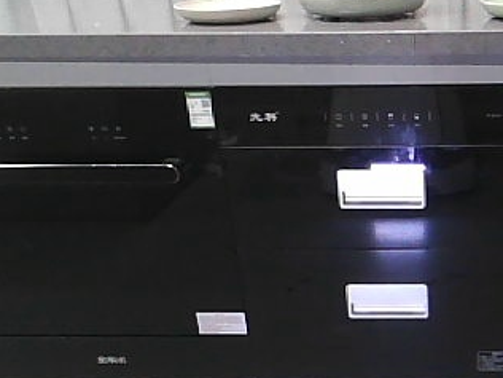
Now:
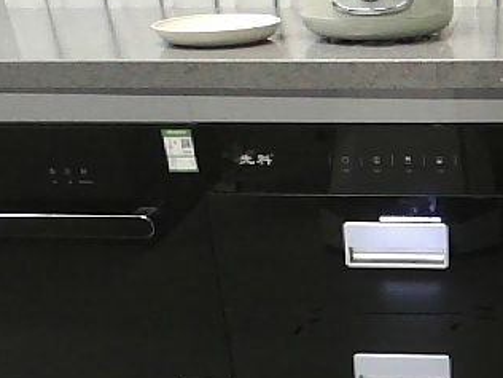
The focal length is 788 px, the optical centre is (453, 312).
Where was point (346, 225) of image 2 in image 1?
[339, 172]
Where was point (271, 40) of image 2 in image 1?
[272, 19]
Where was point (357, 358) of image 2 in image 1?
[349, 288]
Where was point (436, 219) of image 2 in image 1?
[416, 166]
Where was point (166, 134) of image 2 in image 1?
[189, 96]
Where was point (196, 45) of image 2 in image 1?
[210, 22]
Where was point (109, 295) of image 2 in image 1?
[137, 236]
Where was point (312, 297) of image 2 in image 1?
[311, 235]
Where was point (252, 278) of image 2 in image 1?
[260, 219]
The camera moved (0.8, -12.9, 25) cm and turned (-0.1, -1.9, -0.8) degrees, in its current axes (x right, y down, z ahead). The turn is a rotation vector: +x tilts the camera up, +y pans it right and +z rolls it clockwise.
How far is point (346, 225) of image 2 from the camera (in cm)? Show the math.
Match in image 1: (339, 172)
Lens distortion: small
Corrected for the turn = (339, 172) rotated by (0.1, 1.9, 0.8) degrees = (367, 170)
Parallax in y = 170 - 225 = -55 px
Pixels from centre = 170 - 312 = -142 px
Depth = (focal length * move down - pixels from centre * move ahead) / parallax = (788 * (-12.9) - (-142) * 25) / (-55) = (-10165.2 - (-3550)) / (-55) = -6615.2 / (-55) = 120.3 cm
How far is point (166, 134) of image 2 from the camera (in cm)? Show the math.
Match in image 1: (189, 96)
Lens distortion: small
Corrected for the turn = (189, 96) rotated by (0.1, 1.9, 0.8) degrees = (221, 93)
Parallax in x = 221 - 166 = 55 px
Pixels from centre = 221 - 453 = -232 px
Depth = (focal length * move right - pixels from centre * move ahead) / parallax = (788 * 0.8 - (-232) * 25) / 55 = (630.4 - (-5800)) / 55 = 6430.4 / 55 = 116.9 cm
